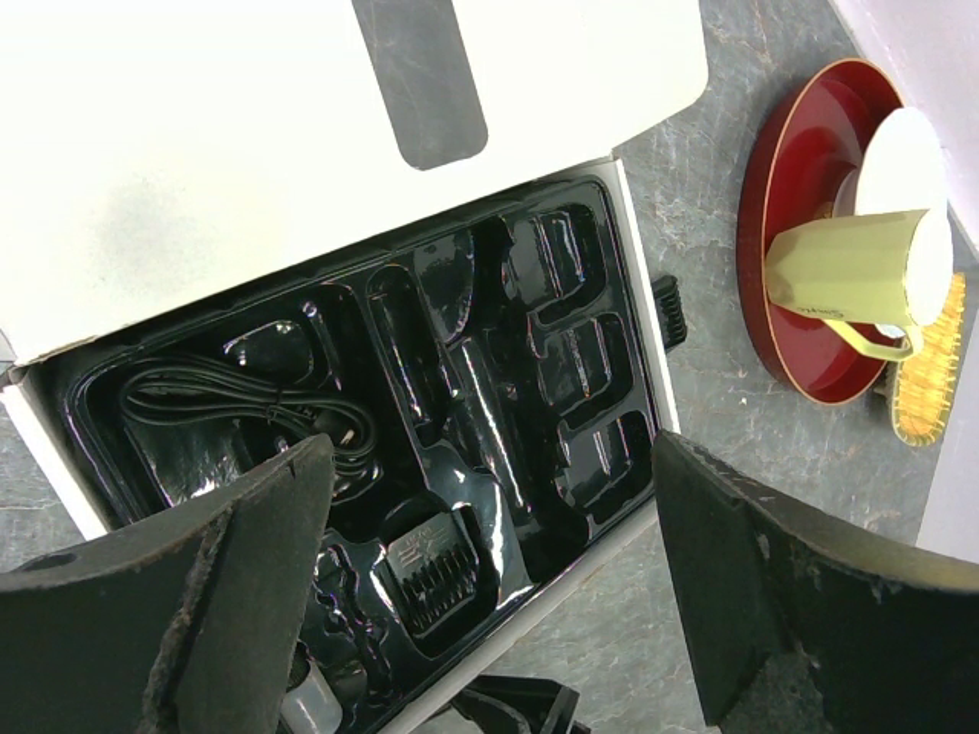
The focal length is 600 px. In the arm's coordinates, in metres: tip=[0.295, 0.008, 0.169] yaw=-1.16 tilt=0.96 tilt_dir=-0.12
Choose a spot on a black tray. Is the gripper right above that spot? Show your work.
Black tray: pixel (481, 328)
Spot straight below the gripper: (312, 388)
Error right in the picture: about 0.089 m
Error up in the picture: about 0.024 m
Picture right, in the arm's axes = (cos(yaw), sin(yaw)) = (cos(-1.16), sin(-1.16)) = (0.399, -0.917)
Picture up, in the arm's axes = (-sin(yaw), cos(yaw)) = (0.917, 0.399)
Move = error right * picture right + error up * picture up = 0.089 * (0.399, -0.917) + 0.024 * (0.917, 0.399) = (0.058, -0.072) m
Target = tip + move = (0.295, 0.008) + (0.058, -0.072) = (0.353, -0.064) m
Distance to move = sqrt(0.058^2 + (-0.072)^2) = 0.092 m
Lined up (within 0.02 m)? 0.092 >= 0.02, so no
